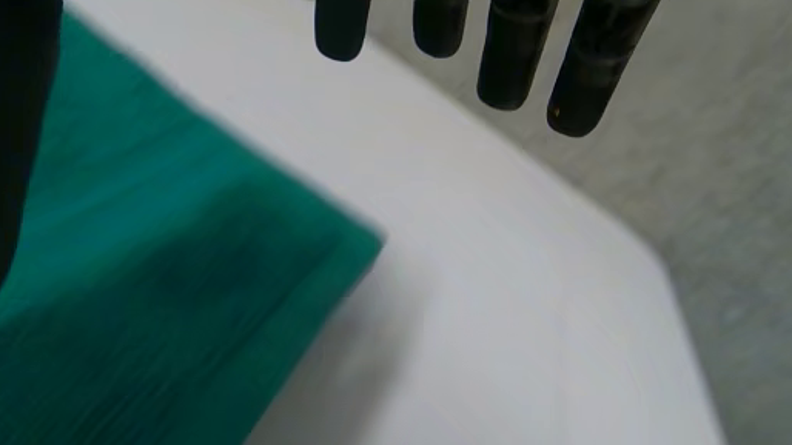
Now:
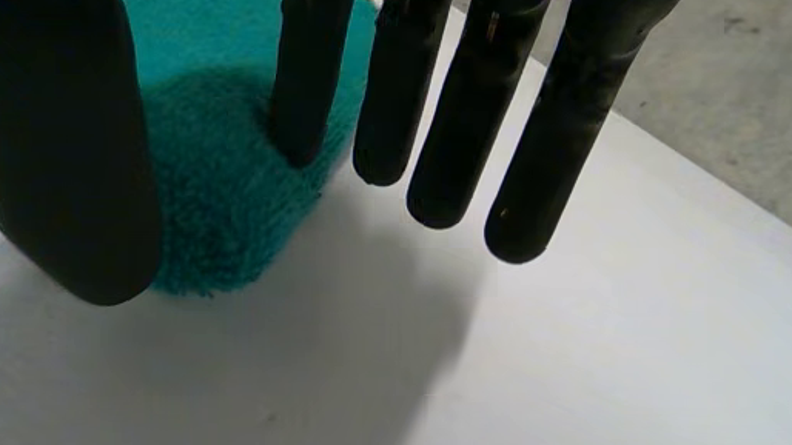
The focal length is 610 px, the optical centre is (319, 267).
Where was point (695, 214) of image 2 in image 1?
[467, 190]
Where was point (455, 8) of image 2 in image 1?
out of view
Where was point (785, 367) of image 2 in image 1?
[462, 329]
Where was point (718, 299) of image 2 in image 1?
[427, 269]
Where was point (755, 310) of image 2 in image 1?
[470, 278]
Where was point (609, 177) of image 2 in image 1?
[375, 154]
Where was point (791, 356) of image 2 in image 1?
[480, 320]
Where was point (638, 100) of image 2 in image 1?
[460, 80]
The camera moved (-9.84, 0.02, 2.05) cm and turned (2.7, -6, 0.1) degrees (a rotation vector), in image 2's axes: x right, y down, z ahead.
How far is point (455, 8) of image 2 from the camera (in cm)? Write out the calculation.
Same point in image 1: out of view, so can't triangulate
Depth ≈ 57.7 cm
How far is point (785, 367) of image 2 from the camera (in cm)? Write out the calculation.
Same point in image 1: (462, 329)
Lens distortion: small
Without the rotation = (462, 329) rotated by (-2.7, 6, -0.1) degrees = (533, 360)
Parallax in x = 533 − 785 = -252 px
Pixels from centre = 533 − 319 = 214 px
Depth = (focal length × move right − pixels from centre × move ahead) ÷ parallax = (610 × (-9.84) − 214 × 2.05) ÷ (-252) = (-6002.4 − 438.7) ÷ (-252) = -6441.1 ÷ (-252) = 25.6 cm
